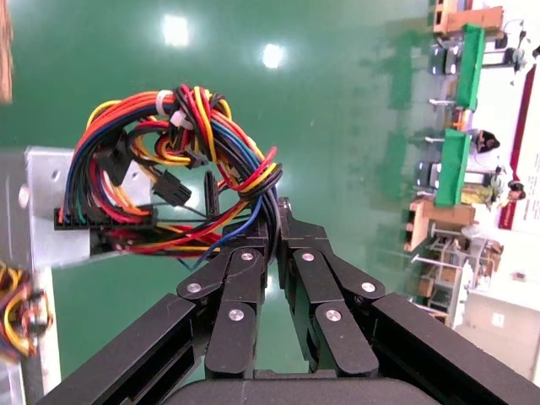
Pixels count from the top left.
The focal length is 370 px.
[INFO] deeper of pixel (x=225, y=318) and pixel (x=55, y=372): Pixel (x=55, y=372)
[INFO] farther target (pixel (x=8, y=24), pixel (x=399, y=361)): Pixel (x=8, y=24)
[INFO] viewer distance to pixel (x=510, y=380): 7.3cm
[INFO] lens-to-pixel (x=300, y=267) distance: 11.1cm
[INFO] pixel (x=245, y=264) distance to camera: 11.5cm
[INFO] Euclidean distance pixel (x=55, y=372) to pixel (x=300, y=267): 65.8cm
